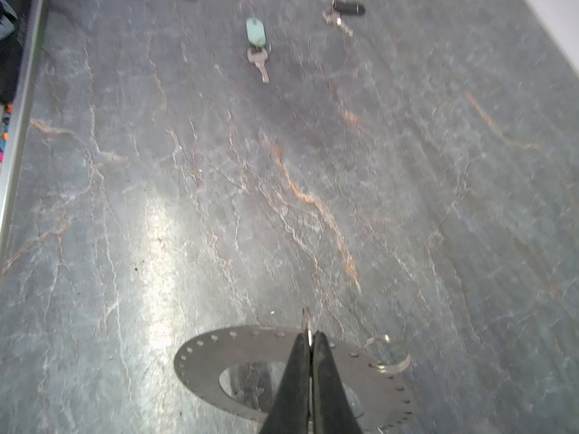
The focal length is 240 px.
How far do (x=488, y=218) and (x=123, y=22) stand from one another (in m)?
0.490

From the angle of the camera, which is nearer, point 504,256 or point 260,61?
point 504,256

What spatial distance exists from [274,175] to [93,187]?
174mm

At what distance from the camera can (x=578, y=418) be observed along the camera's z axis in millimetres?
197

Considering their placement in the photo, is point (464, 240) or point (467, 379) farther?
point (464, 240)

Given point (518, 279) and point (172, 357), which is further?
point (518, 279)

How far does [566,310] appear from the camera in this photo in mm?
223

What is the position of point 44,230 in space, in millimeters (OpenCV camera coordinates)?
(-218, 11, 238)

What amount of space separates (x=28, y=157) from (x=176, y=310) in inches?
8.25

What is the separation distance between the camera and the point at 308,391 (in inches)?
2.72

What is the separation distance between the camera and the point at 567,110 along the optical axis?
29.8 cm

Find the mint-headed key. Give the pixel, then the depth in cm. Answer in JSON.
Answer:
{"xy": [257, 37], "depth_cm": 31.0}

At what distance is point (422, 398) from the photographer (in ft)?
0.660

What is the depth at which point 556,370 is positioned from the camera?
20.8cm

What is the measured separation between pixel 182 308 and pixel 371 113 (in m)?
0.279

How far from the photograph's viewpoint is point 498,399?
0.201 meters

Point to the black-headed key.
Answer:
[346,8]

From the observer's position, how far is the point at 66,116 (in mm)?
274

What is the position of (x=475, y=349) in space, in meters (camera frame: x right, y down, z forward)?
(0.169, 0.113, 0.212)
